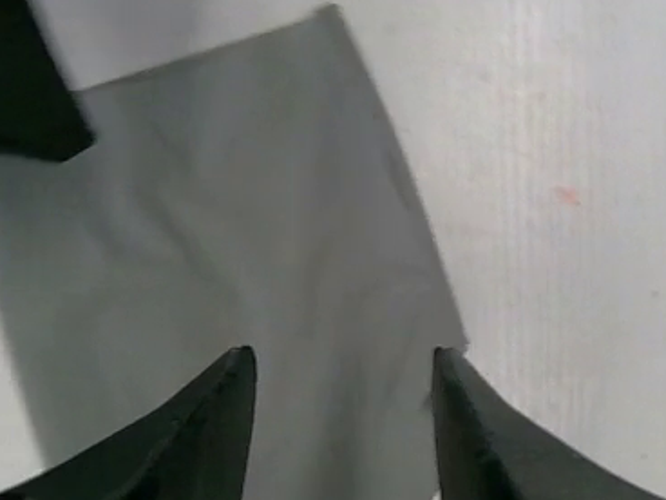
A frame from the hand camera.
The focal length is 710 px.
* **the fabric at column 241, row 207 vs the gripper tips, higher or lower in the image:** Higher.
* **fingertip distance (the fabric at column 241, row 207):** 111mm.
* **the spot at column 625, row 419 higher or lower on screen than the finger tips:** Lower.
